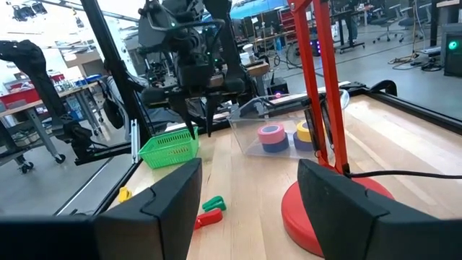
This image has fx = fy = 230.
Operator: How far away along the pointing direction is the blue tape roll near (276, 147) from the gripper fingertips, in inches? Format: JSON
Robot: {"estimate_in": 14.1}
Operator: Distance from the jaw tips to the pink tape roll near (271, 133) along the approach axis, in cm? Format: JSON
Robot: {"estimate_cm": 35.2}
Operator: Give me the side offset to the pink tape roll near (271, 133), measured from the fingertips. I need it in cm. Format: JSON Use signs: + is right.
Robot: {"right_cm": 7.4}
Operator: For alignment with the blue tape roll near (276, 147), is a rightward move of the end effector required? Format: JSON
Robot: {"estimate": true}
